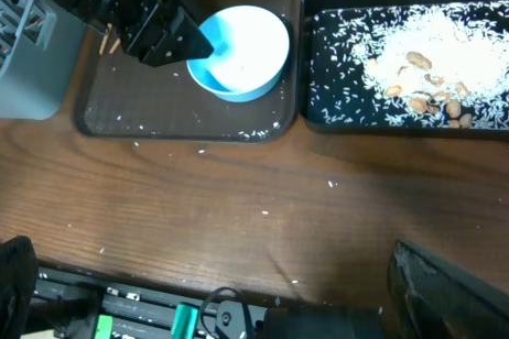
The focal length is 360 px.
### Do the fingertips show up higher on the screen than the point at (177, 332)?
yes

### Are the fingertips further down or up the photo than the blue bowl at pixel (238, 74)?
down

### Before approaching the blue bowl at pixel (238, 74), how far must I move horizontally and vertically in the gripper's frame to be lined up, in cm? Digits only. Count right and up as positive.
(+3.6, -4.0)

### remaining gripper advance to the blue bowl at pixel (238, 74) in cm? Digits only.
36.8

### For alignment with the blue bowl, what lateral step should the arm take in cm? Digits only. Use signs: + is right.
+3.6

